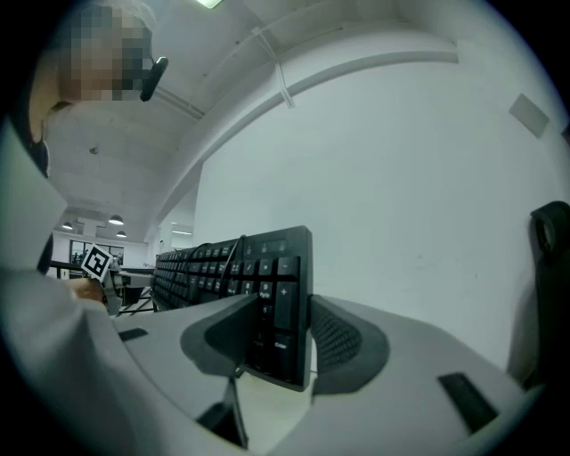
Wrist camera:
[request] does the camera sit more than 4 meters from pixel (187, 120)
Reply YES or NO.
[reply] NO
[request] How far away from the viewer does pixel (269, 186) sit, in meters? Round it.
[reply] 0.64 meters
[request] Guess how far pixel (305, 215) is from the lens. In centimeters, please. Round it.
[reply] 52 centimeters
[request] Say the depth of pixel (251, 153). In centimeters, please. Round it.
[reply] 76 centimeters
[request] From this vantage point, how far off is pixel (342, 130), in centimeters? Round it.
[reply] 48 centimeters
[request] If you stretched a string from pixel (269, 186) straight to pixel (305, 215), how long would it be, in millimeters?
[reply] 254 millimeters
